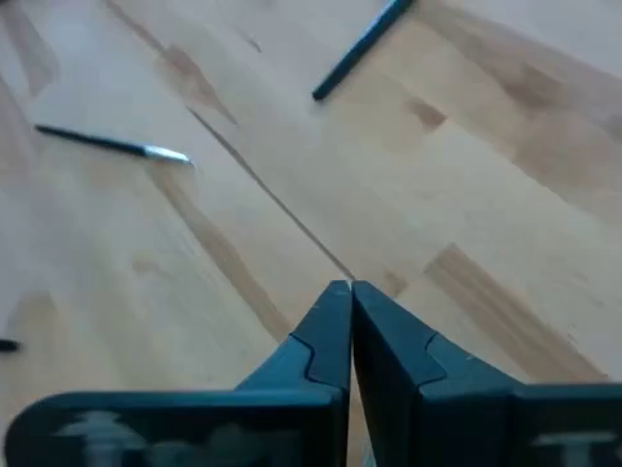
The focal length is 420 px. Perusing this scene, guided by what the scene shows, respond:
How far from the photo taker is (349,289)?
0.321 ft

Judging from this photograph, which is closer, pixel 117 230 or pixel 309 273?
pixel 309 273

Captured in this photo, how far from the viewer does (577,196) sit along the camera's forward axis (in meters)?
0.177

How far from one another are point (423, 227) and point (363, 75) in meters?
0.093

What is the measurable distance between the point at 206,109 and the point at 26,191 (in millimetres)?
140

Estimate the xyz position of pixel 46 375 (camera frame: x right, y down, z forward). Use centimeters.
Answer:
(-14.8, 7.9, 23.6)

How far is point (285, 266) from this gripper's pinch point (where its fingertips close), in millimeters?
104

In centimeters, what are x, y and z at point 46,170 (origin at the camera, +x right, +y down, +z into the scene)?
(-18.0, -4.3, 28.6)

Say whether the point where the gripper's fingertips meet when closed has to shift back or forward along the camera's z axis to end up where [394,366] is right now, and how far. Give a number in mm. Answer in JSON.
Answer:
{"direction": "back", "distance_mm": 41}

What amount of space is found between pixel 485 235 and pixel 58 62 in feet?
1.068

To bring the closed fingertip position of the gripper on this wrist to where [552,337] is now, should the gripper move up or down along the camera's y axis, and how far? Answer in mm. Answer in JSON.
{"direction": "down", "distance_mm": 24}

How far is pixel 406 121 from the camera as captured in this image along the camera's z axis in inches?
8.38

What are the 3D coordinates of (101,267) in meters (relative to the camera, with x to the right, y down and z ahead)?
(-0.122, 0.020, 0.246)

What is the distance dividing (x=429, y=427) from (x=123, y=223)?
0.235 m

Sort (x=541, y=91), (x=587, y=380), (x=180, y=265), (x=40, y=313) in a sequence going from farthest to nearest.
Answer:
1. (x=40, y=313)
2. (x=180, y=265)
3. (x=541, y=91)
4. (x=587, y=380)

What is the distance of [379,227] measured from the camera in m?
0.201

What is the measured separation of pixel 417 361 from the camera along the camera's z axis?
0.065 metres

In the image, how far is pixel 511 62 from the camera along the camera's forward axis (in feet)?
0.671

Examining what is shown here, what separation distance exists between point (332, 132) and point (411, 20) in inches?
3.08

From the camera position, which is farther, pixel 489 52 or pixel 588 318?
pixel 489 52

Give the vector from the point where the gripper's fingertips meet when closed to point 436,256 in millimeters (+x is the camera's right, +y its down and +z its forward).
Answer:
(44, -8, 79)

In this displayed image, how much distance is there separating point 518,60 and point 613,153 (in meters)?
0.064

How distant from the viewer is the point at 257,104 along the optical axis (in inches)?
9.69

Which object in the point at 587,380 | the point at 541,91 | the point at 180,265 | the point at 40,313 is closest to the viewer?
the point at 587,380

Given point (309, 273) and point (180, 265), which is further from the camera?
point (180, 265)

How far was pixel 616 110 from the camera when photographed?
0.598ft

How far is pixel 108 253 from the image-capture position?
248 mm
